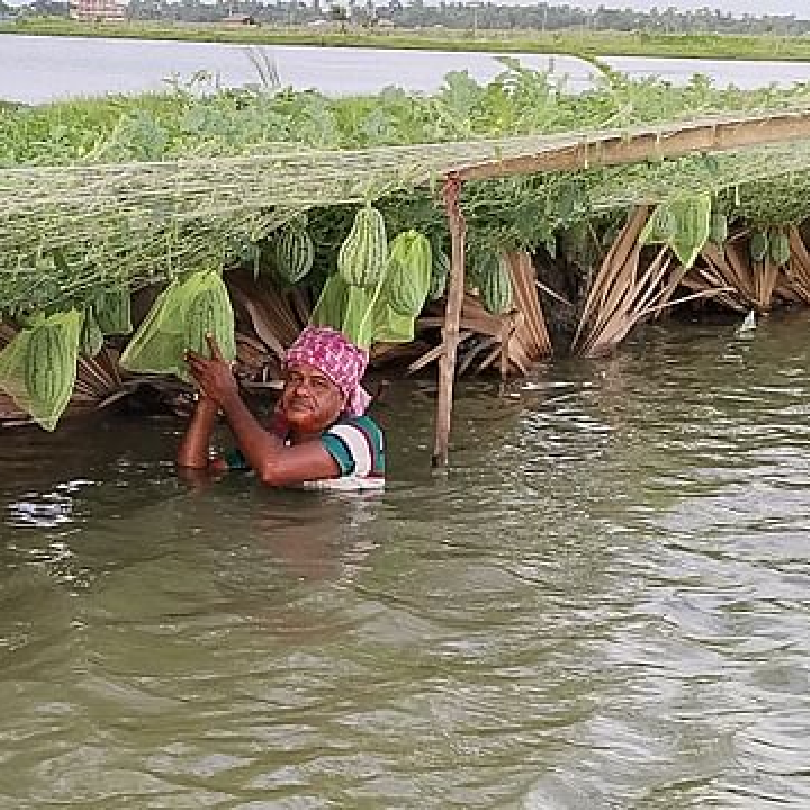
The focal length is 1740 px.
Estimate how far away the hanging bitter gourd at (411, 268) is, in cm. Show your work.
Endpoints: (416, 231), (402, 313)
True size ≈ 36.5 cm
Size in the image = √((416 − 402)² + (313 − 231)²) = 83 px
Distance from the camera = focal length × true size ÷ size in the image = 1740 × 36.5 ÷ 83 = 765.2 cm
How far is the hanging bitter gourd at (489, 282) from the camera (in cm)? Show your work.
Endpoints: (489, 249), (496, 314)
True size ≈ 35.3 cm
Size in the image = √((496 − 489)² + (314 − 249)²) = 65 px
Distance from the camera = focal length × true size ÷ size in the image = 1740 × 35.3 ÷ 65 = 945.0 cm
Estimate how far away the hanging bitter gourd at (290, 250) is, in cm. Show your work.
Endpoints: (294, 218), (294, 283)
True size ≈ 30.8 cm
Size in the image = 283 − 218 = 65 px
Distance from the camera = focal length × true size ÷ size in the image = 1740 × 30.8 ÷ 65 = 824.5 cm
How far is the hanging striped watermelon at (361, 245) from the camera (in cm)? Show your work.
Endpoints: (368, 204), (358, 287)
True size ≈ 33.6 cm
Size in the image = √((368 − 358)² + (287 − 204)²) = 84 px
Distance from the camera = focal length × true size ÷ size in the image = 1740 × 33.6 ÷ 84 = 696.0 cm
